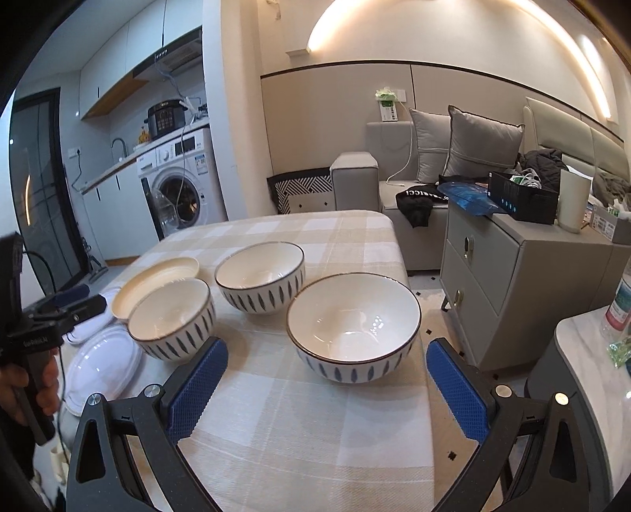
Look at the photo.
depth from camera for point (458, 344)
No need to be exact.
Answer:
Looks like 0.72 m.
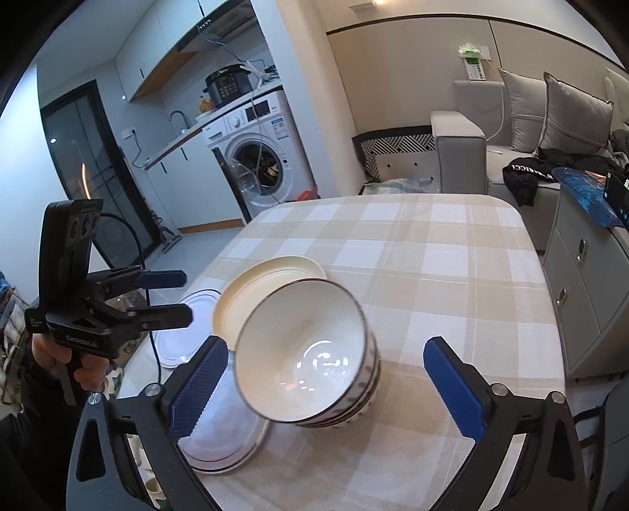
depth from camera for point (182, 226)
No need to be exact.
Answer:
Looks like 2.18 m.
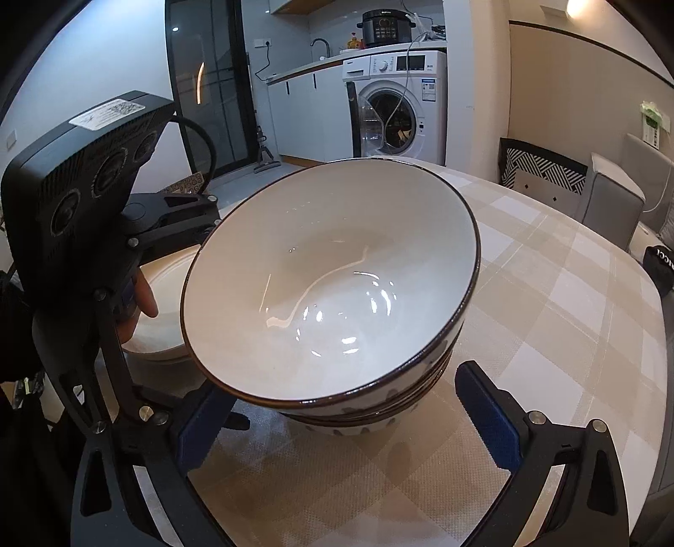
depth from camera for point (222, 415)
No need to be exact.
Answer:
Looks like 0.08 m.
